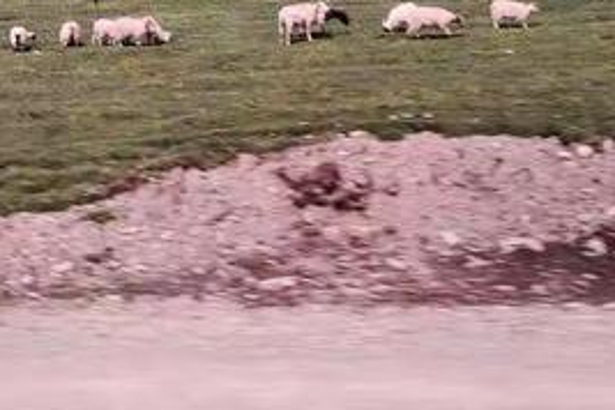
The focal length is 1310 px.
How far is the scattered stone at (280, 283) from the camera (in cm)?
1121.1
